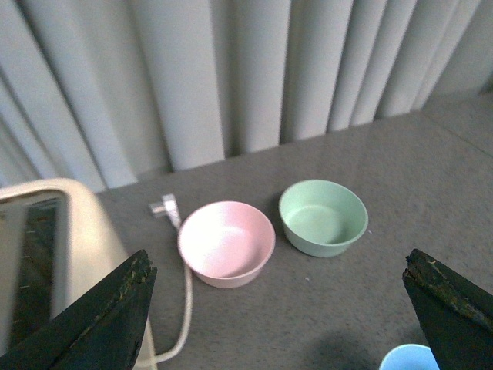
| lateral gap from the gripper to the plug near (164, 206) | 5.1 inches left |
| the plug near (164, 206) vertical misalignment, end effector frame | 7.2 inches down |
